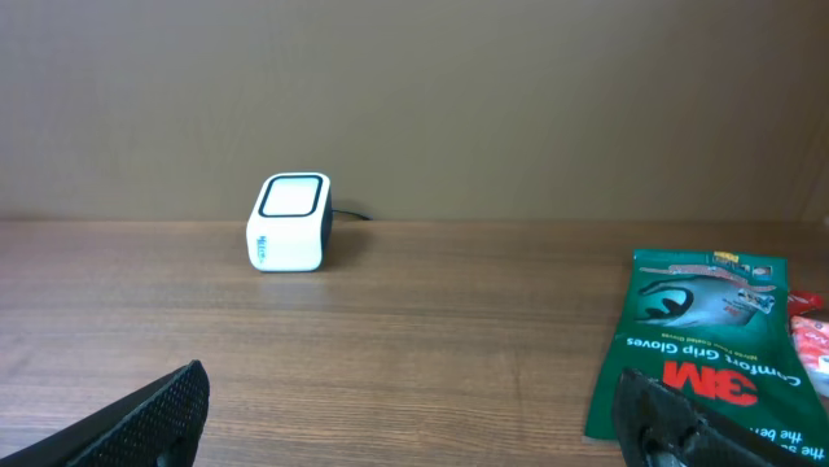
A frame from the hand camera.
What's the range from the camera to the green packet @ 701,335 (inches)? No need to be exact.
Answer: 14 inches
To center the gripper on the green packet @ 701,335, go left or right?
Answer: right
